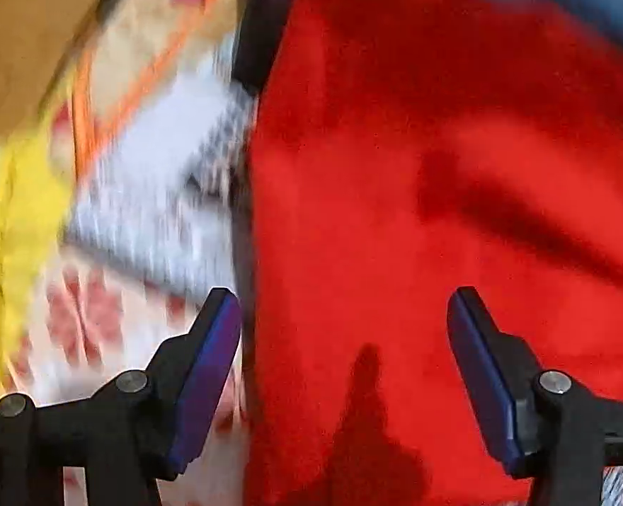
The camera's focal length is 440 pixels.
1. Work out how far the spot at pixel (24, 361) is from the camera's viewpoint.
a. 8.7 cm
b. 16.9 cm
b. 16.9 cm
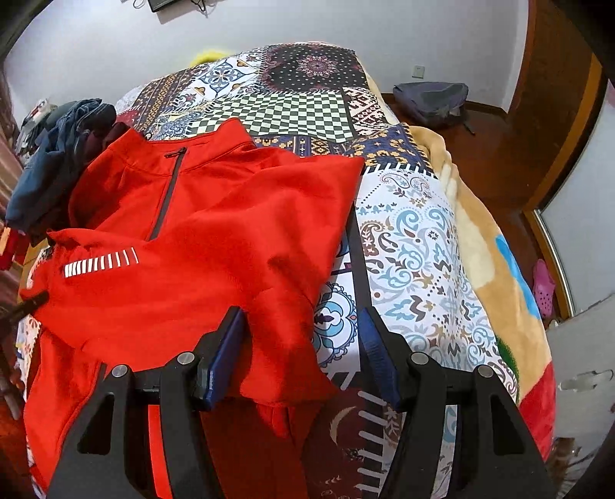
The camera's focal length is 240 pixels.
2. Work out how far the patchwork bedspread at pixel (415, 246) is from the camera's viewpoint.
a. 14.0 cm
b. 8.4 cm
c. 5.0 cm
a. 14.0 cm
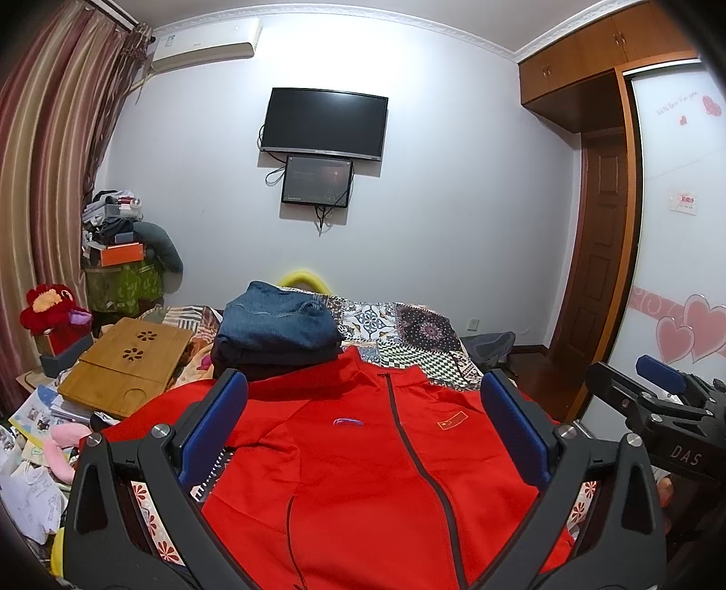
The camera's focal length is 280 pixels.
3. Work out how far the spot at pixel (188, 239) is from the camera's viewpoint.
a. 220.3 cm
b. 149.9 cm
b. 149.9 cm
